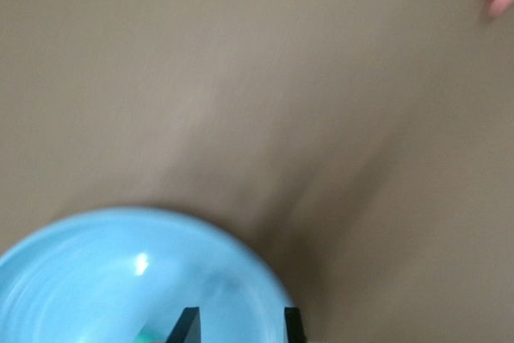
[INFO] the blue plate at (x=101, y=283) L/R of the gripper: left
[INFO] the blue plate distance along gripper axis (cm): 3.9
